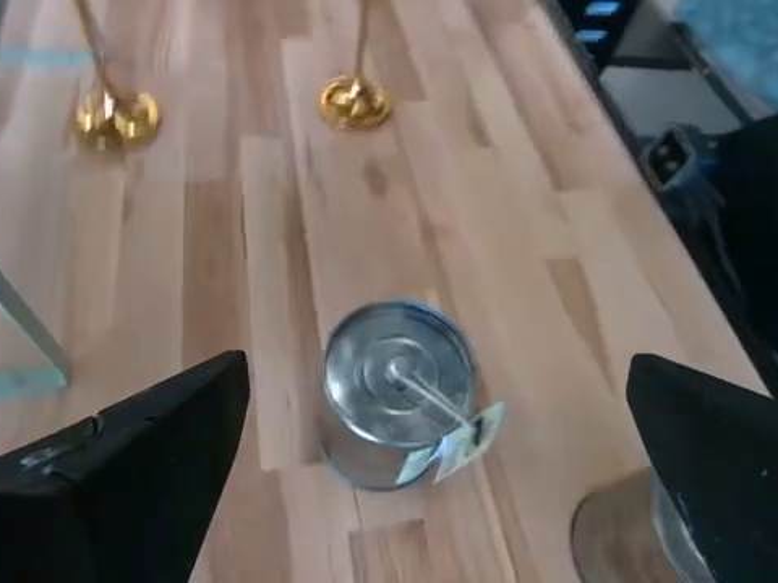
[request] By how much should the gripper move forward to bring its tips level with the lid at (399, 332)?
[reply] About 146mm.
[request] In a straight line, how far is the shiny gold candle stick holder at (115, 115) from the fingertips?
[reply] About 433mm.
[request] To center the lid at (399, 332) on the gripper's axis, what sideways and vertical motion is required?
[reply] Left 8mm, down 52mm.
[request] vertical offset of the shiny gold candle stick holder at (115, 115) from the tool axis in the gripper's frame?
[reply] Up 49mm.
